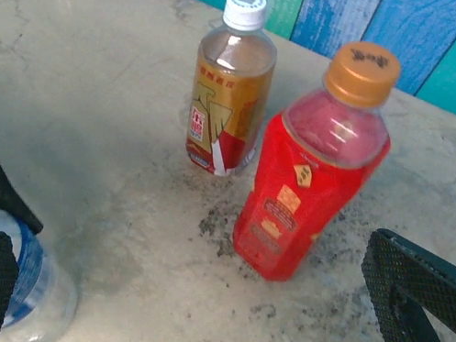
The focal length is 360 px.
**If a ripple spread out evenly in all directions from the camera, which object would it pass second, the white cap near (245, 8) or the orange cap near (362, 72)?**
The white cap.

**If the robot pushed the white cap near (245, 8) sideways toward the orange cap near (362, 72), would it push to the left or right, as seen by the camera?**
Right.

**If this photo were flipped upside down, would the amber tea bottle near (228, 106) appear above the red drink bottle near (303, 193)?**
No.

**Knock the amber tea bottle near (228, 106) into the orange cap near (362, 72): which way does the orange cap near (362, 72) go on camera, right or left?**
Right.

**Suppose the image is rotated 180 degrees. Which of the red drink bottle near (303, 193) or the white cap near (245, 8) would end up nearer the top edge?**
The red drink bottle.

